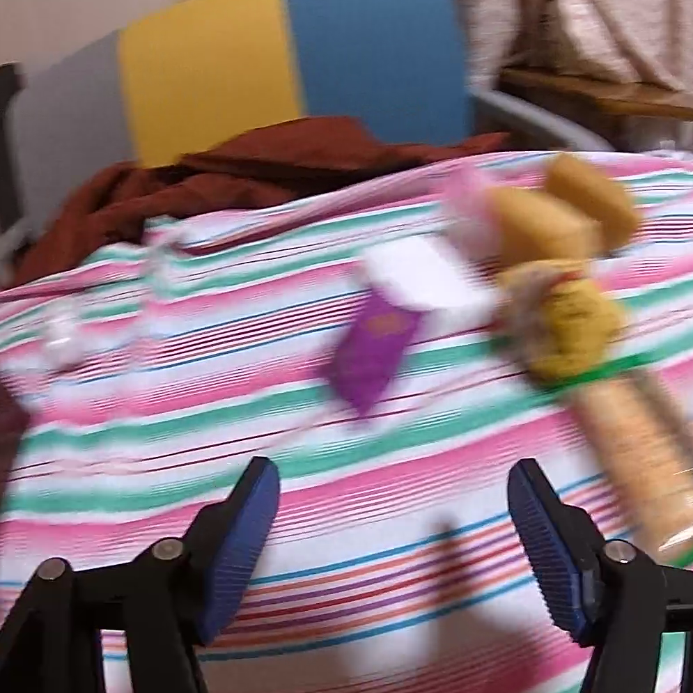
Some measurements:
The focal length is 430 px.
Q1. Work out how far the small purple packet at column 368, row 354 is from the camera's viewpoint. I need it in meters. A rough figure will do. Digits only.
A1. 0.20

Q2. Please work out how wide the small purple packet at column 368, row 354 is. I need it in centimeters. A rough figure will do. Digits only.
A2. 3

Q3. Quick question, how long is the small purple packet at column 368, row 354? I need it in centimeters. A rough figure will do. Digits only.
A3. 5

